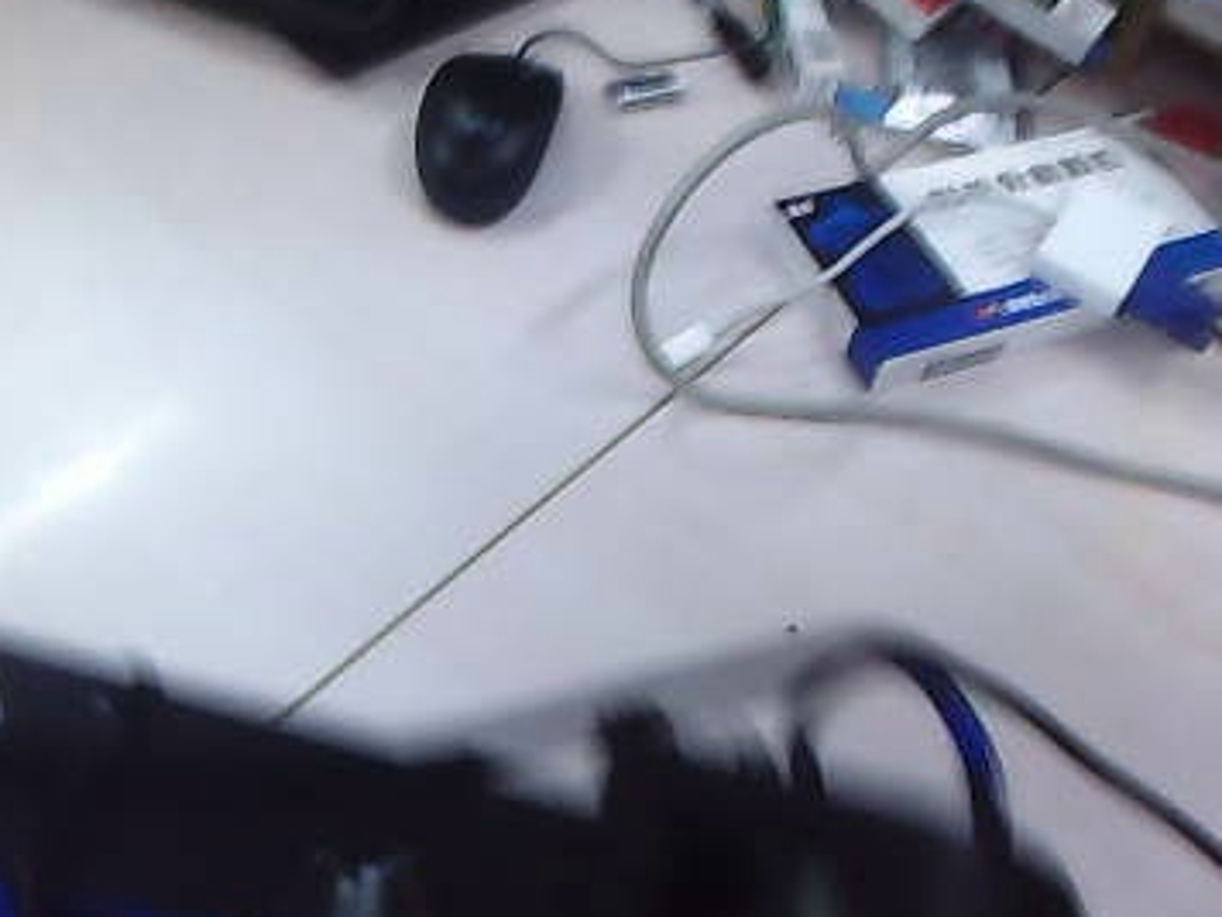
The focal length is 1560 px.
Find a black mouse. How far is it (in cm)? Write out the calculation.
Position in the image: (492, 108)
Endpoints: (420, 114), (540, 157)
Apparent span = √((540 − 420)² + (157 − 114)²) = 127 px
Real span ≈ 5.6 cm
Depth = focal length × real span ÷ apparent span = 1560 × 5.6 ÷ 127 = 68.8 cm
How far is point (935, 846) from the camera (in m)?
0.189
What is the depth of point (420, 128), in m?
0.693
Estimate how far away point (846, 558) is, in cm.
58.2
